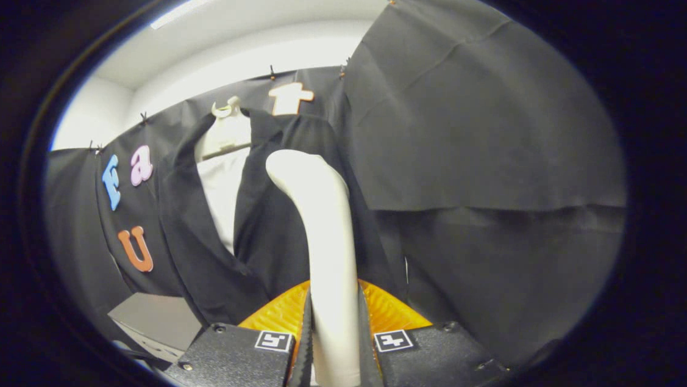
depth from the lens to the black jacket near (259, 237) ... 0.28 m
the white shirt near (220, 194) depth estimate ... 0.29 m
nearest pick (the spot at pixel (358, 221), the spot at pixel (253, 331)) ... the spot at pixel (253, 331)
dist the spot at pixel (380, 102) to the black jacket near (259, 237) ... 0.55 m
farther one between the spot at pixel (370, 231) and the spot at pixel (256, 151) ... the spot at pixel (370, 231)
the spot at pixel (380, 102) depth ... 0.55 m
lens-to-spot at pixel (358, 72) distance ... 0.62 m
